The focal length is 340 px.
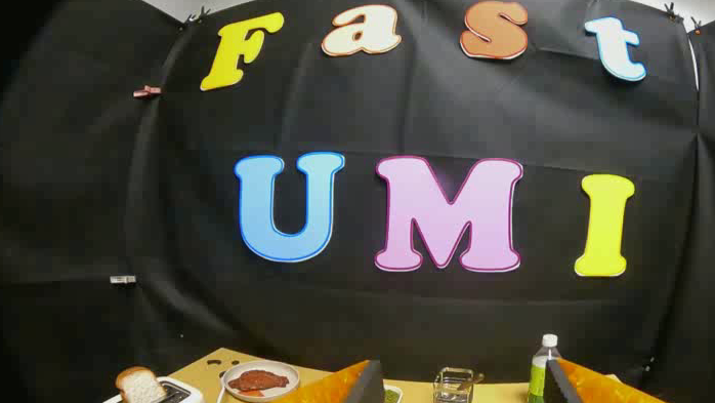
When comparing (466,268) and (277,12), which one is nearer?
(466,268)

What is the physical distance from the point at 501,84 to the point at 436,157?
30.5 cm

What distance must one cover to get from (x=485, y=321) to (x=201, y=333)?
931mm

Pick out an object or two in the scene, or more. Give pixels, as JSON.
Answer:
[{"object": "green-labelled bottle", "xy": [540, 373]}, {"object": "small wire holder", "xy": [453, 394]}]

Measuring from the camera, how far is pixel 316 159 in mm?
911

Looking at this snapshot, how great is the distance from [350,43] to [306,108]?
0.272 metres

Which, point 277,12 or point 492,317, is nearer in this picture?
point 492,317

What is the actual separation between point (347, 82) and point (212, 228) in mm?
631

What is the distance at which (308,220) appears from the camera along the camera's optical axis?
898mm

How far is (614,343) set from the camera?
26.42 inches

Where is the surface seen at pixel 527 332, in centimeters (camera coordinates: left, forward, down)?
(-42.2, 73.0, 39.7)

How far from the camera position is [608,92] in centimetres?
73.7

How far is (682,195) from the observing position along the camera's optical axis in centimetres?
64.3

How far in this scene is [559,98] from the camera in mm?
773

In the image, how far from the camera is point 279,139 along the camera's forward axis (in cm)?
95.6

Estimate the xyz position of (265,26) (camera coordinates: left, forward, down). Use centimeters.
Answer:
(40.1, 105.6, -72.4)

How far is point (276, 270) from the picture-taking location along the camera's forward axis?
0.916 metres
